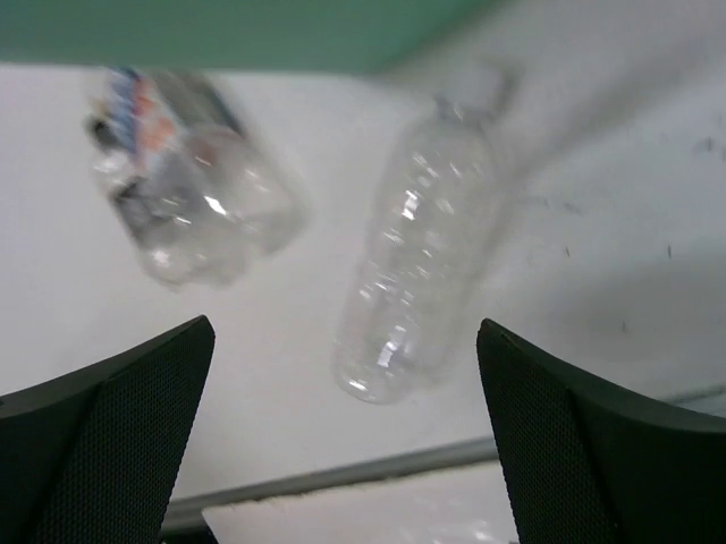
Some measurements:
For a two-finger grasp, how wide is the bottle seen at 422,249?
[A] 4.9 inches [B] 2.9 inches
=> [B] 2.9 inches
The bottle seen at 422,249, length end to end?
[A] 5.2 inches [B] 1.5 inches [C] 10.0 inches [D] 2.8 inches
=> [C] 10.0 inches
